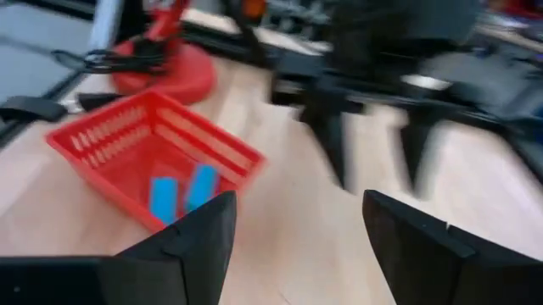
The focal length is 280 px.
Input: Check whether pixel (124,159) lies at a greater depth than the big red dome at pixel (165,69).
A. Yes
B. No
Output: B
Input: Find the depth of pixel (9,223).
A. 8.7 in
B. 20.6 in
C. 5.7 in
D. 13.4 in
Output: A
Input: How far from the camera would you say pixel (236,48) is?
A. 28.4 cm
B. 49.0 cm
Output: B
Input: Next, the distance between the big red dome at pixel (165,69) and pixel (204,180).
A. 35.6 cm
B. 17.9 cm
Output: B
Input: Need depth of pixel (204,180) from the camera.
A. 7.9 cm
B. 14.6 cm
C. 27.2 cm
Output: C
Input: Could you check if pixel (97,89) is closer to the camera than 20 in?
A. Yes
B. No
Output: A
